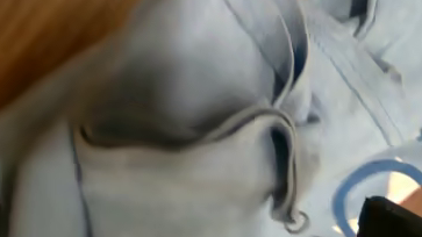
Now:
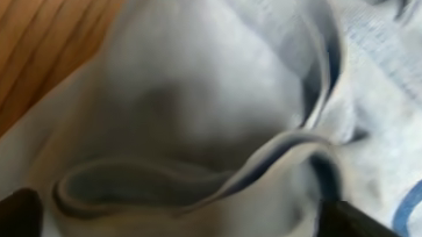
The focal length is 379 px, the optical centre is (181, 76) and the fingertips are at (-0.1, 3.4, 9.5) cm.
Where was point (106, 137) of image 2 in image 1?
[118, 96]
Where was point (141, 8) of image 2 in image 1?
[159, 0]
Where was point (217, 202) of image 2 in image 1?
[199, 147]
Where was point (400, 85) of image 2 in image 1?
[349, 86]
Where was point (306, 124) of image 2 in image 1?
[273, 106]
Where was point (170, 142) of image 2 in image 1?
[168, 105]
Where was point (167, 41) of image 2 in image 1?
[177, 29]
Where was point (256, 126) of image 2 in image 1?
[234, 101]
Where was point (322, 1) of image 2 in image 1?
[297, 13]
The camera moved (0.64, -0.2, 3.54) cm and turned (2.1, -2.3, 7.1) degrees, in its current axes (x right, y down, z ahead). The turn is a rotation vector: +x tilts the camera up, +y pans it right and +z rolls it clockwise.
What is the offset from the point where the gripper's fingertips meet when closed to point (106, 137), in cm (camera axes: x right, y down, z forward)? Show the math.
In image 1: (118, 96)
Lens distortion: small
Corrected for the turn = (118, 96) rotated by (-2.1, 2.3, -7.1) degrees = (137, 116)
Parallax in x = 137 - 106 = 31 px
Pixels from centre = 137 - 181 = -44 px
Depth = (focal length * move right - pixels from centre * move ahead) / parallax = (379 * 0.64 - (-44) * 3.54) / 31 = (242.56 - (-155.76)) / 31 = 398.32 / 31 = 12.8 cm
Right of the camera = (x - centre x) * depth / focal length = (106 - 181) * 12.8 / 379 = -2.5 cm
Down from the camera = (y - centre y) * depth / focal length = (137 - 76) * 12.8 / 379 = 2.1 cm
From the fingertips = (right, down, depth) - fingertips = (-2.5, 2.1, 12.8) - (-0.1, 3.4, 9.5) = (-2.4, -1.3, 3.3) cm
Would the fingertips close on that exact spot? no
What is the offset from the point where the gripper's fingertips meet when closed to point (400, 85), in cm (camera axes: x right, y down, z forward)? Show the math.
In image 1: (349, 86)
Lens distortion: small
Corrected for the turn = (349, 86) rotated by (-2.1, 2.3, -7.1) degrees = (368, 78)
Parallax in x = 368 - 400 = -32 px
Pixels from centre = 368 - 181 = 187 px
Depth = (focal length * move right - pixels from centre * move ahead) / parallax = (379 * 0.64 - 187 * 3.54) / (-32) = (242.56 - 661.98) / (-32) = -419.42 / (-32) = 13.1 cm
Right of the camera = (x - centre x) * depth / focal length = (400 - 181) * 13.1 / 379 = 7.6 cm
Down from the camera = (y - centre y) * depth / focal length = (85 - 76) * 13.1 / 379 = 0.3 cm
From the fingertips = (right, down, depth) - fingertips = (7.6, 0.3, 13.1) - (-0.1, 3.4, 9.5) = (7.7, -3.1, 3.6) cm
Would the fingertips close on that exact spot? no
